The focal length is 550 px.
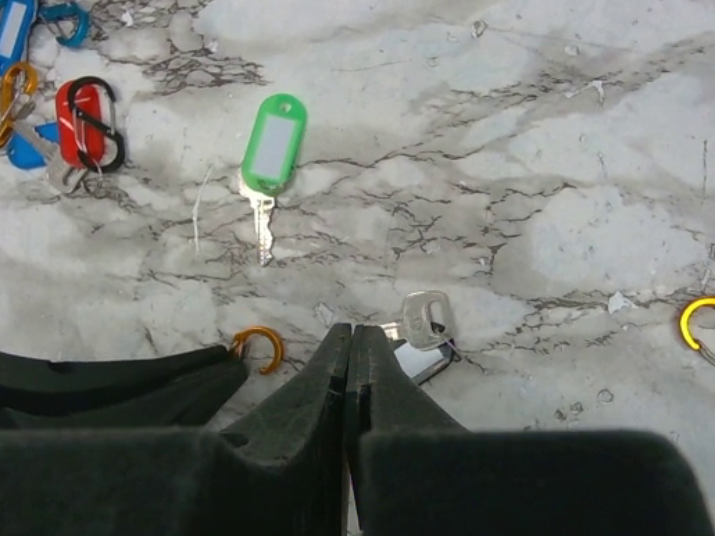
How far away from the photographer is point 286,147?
0.834 feet

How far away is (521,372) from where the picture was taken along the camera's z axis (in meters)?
0.221

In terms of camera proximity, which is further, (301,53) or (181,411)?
(301,53)

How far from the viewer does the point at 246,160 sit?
25.4 centimetres

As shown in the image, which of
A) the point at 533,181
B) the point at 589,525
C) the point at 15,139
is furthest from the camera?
the point at 15,139

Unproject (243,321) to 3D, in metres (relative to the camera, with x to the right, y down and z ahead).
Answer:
(-0.053, 0.025, 0.256)

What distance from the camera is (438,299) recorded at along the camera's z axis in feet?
0.764

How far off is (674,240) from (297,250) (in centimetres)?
15.8

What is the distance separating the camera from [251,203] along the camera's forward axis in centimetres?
26.0

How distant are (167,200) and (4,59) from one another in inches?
5.23

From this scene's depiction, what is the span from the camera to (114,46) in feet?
0.959

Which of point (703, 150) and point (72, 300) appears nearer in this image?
point (703, 150)

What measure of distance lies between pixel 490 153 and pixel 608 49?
0.215ft

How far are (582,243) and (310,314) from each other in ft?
0.396

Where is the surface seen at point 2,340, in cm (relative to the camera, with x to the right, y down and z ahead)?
(-18.6, 3.8, 29.1)

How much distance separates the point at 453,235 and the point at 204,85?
0.480 ft

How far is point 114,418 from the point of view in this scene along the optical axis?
177 mm

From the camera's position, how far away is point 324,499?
0.060 m

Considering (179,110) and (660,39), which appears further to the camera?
(179,110)

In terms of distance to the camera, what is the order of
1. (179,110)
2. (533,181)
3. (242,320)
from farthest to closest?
(179,110), (242,320), (533,181)

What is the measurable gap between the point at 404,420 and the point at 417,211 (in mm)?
166

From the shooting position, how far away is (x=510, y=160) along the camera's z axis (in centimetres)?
23.1

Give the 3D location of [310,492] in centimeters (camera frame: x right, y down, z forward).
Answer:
(-0.4, 2.0, 4.9)
